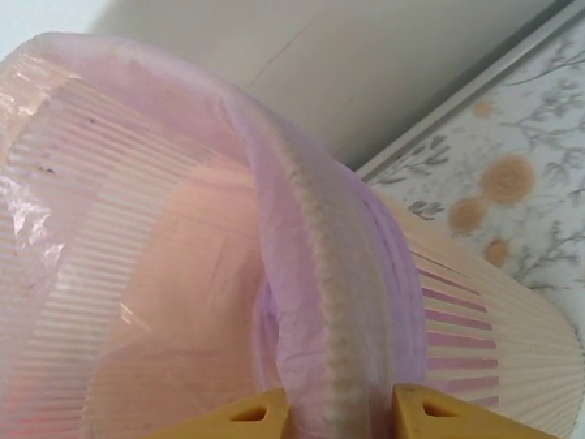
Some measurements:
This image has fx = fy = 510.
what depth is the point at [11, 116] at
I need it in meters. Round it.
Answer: 0.25 m
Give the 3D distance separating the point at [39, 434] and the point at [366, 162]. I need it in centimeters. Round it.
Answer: 35 cm
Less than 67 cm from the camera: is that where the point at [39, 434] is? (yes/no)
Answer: yes
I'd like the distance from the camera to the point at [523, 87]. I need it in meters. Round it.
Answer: 0.38 m
